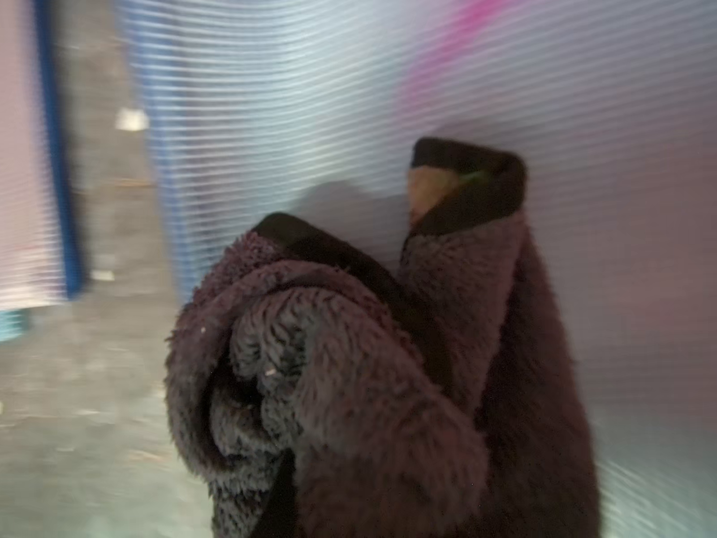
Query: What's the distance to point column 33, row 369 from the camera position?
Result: 138 mm
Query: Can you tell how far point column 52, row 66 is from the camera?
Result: 121 mm
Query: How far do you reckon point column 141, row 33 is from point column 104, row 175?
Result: 54 mm
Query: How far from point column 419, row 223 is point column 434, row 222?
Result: 5 mm
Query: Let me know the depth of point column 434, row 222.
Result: 85 mm
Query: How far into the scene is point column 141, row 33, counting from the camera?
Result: 111 mm
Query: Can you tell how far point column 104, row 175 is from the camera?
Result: 120 mm
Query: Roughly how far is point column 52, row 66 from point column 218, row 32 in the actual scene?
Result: 85 mm
